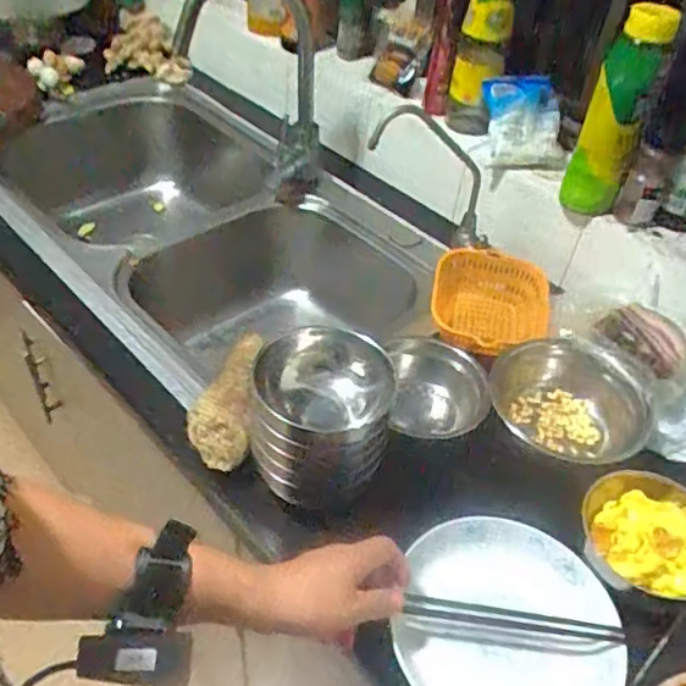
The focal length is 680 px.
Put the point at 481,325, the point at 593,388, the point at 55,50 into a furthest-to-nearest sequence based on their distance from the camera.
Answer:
the point at 55,50, the point at 481,325, the point at 593,388

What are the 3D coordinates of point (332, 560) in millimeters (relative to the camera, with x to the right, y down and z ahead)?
(-8, 164, 515)

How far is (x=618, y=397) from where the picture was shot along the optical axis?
0.768 metres

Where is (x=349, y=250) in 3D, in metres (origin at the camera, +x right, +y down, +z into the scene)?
(0.011, -0.149, 1.104)

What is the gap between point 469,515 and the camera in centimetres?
64.6

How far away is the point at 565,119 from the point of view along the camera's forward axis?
38.43 inches

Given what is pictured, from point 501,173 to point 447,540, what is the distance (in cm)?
50.4

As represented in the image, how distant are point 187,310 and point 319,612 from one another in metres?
1.025

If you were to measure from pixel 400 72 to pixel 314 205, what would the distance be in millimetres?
244

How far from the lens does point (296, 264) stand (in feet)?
3.992

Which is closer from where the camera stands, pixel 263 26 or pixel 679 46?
pixel 679 46

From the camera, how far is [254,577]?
48.1cm

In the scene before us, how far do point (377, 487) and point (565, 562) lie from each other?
7.23 inches

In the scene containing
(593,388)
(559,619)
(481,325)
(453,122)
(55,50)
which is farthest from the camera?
(55,50)

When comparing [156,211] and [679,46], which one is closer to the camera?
[679,46]

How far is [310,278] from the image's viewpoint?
47.12 inches

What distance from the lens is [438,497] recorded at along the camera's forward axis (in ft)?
2.159

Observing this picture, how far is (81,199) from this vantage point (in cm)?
131.2

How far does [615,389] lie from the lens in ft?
2.521

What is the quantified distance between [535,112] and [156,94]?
772mm

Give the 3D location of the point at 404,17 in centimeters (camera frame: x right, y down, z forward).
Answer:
(9.9, -52.3, 110.0)

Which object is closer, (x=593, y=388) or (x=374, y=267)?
(x=593, y=388)

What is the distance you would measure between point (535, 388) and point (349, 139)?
1.665ft
